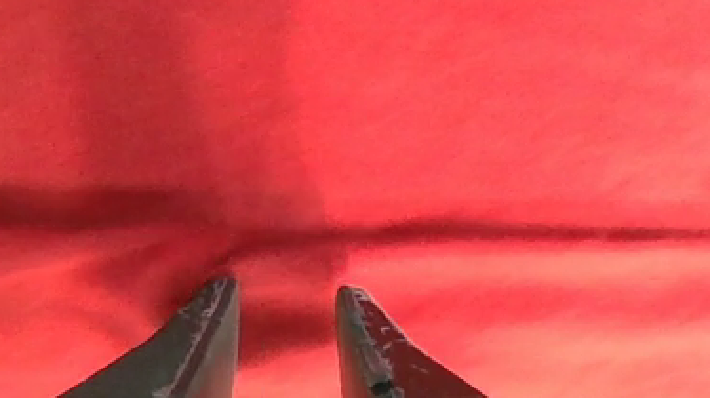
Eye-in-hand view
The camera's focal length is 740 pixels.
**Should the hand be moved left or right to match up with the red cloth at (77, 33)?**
left

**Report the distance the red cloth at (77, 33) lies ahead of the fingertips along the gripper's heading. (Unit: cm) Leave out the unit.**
1.8

